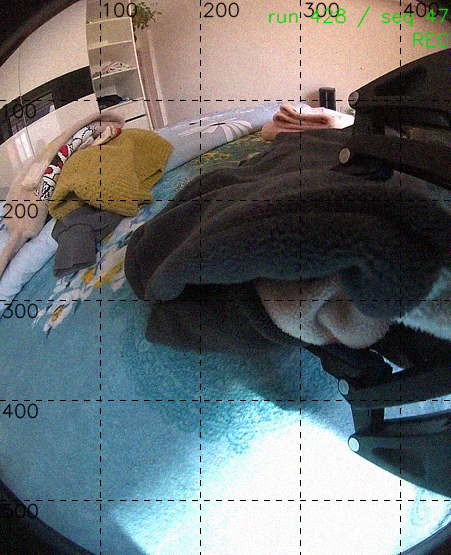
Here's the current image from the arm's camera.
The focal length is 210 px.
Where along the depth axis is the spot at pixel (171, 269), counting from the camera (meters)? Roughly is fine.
Approx. 0.09 metres
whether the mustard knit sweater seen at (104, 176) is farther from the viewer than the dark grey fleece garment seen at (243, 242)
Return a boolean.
True
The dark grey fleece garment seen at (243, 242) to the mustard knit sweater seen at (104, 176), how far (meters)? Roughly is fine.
Approx. 0.31 metres
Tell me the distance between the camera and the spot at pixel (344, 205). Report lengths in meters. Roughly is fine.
Approx. 0.06 metres
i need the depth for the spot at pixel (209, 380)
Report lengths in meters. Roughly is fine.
Approx. 0.12 metres
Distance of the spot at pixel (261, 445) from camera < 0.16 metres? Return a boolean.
True
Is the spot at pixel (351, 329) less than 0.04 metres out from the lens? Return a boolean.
False
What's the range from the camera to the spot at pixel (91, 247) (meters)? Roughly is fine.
Approx. 0.23 metres
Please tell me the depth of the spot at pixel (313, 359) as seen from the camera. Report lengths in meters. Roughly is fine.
Approx. 0.12 metres
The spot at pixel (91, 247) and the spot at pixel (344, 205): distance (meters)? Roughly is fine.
Approx. 0.28 metres
